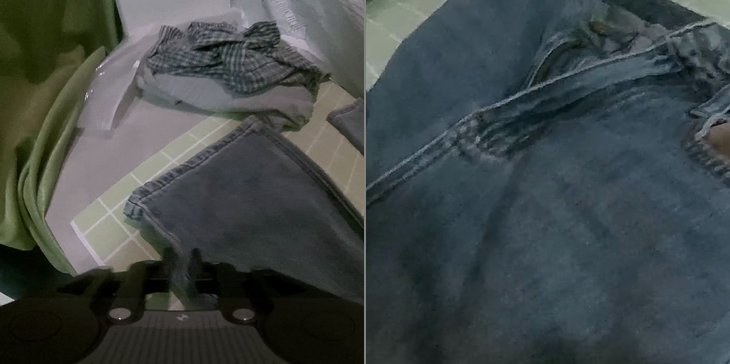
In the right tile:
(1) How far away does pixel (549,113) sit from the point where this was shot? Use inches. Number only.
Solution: 9.7
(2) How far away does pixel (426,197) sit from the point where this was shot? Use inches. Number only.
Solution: 8.5
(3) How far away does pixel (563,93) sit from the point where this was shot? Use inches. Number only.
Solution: 9.8
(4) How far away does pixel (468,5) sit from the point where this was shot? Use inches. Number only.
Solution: 12.4
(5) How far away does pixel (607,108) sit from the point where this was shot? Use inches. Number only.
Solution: 9.5
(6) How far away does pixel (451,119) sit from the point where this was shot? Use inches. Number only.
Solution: 9.8
